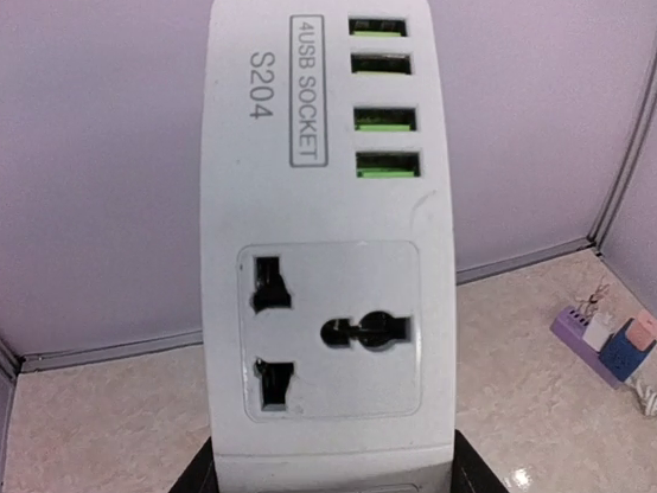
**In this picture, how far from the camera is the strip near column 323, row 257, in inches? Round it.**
Approximately 3 in.

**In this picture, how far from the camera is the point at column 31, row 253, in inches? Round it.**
Approximately 18 in.

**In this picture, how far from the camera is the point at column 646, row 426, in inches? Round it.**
Approximately 18 in.

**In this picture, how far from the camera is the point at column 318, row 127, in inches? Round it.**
Approximately 3 in.

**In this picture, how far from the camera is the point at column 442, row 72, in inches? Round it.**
Approximately 19 in.

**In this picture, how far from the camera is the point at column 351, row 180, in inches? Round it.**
Approximately 3 in.

